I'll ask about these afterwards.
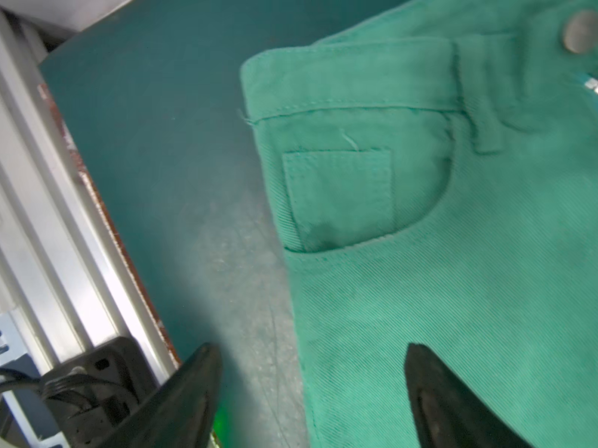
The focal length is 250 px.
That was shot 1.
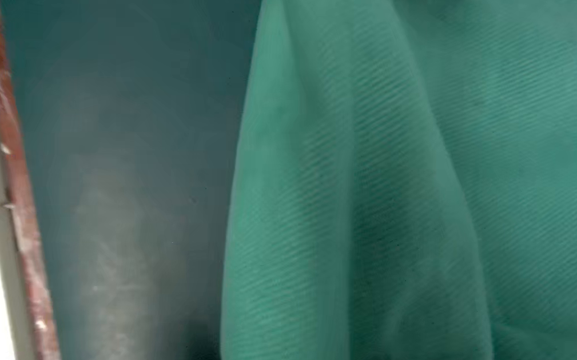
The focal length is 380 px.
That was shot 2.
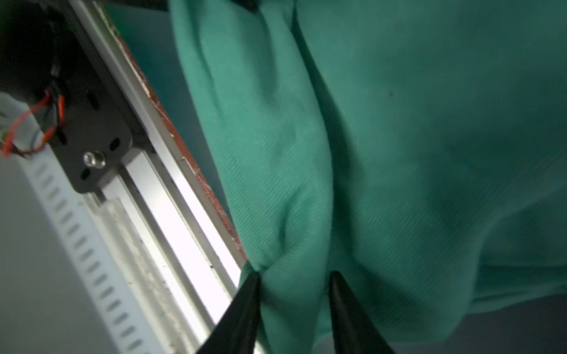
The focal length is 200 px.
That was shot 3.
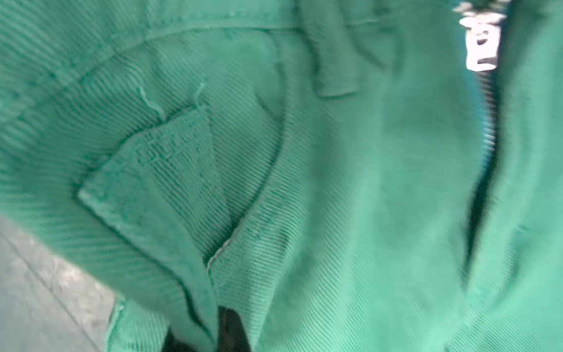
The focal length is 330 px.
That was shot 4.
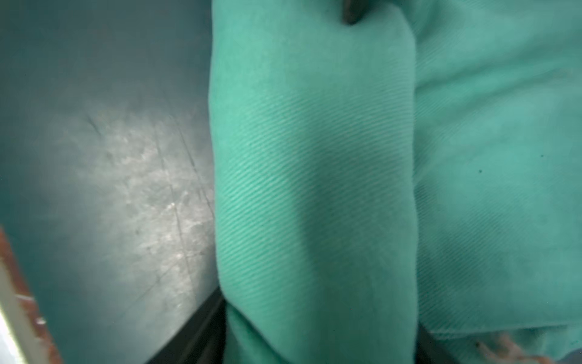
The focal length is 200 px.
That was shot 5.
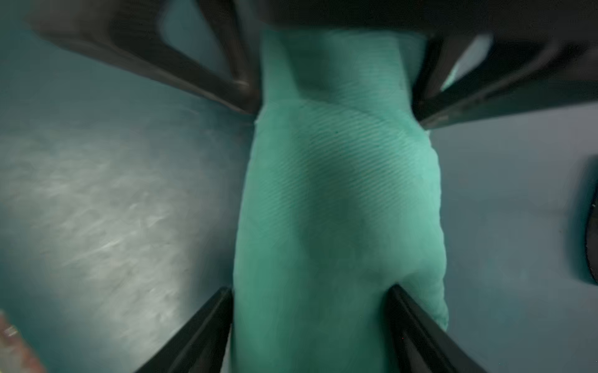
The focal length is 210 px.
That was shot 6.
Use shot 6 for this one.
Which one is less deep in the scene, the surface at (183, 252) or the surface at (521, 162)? The surface at (183, 252) is nearer the lens.
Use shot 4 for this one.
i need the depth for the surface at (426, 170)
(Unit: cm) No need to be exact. It's roughly 13 cm from the lens.
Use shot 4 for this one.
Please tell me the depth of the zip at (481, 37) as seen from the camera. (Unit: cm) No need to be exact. The zip at (481, 37) sits about 12 cm away.
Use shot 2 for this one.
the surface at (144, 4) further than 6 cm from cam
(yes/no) yes
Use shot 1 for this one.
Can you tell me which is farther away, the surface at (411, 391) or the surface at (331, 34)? The surface at (331, 34) is further.
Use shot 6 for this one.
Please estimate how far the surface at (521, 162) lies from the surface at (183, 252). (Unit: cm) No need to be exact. That's roughly 38 cm.
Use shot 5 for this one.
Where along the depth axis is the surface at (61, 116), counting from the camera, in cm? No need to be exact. Maybe 9 cm.
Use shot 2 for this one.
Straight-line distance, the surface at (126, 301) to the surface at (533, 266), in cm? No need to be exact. roughly 12 cm
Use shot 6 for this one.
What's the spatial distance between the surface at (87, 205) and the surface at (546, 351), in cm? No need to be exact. Around 48 cm, point to point.
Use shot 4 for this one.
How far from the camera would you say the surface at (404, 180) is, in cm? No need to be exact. About 13 cm from the camera.
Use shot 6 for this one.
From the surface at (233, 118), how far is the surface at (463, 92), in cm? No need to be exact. Approximately 12 cm.
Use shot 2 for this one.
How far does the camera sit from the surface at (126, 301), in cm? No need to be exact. Depth: 12 cm.
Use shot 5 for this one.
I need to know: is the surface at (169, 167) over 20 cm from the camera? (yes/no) no
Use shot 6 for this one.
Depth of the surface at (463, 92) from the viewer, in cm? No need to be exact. I'd say 7 cm.
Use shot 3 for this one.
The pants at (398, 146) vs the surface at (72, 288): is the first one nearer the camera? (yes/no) yes
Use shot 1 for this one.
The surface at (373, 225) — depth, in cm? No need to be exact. Looks like 14 cm.
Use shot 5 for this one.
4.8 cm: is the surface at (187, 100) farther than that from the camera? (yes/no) yes
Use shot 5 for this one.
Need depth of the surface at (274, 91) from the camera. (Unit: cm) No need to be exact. 7 cm or so.
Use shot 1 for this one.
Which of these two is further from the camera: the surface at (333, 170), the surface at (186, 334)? That's the surface at (186, 334).
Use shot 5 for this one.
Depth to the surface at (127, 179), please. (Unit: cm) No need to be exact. Somewhere near 9 cm.
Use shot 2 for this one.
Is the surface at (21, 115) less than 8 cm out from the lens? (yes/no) no
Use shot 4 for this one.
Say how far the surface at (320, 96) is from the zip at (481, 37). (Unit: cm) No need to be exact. Around 6 cm, point to point.
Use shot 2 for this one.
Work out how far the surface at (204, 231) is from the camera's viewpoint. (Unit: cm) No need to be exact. It's about 13 cm away.
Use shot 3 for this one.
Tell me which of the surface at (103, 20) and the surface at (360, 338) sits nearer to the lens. The surface at (360, 338) sits closer.
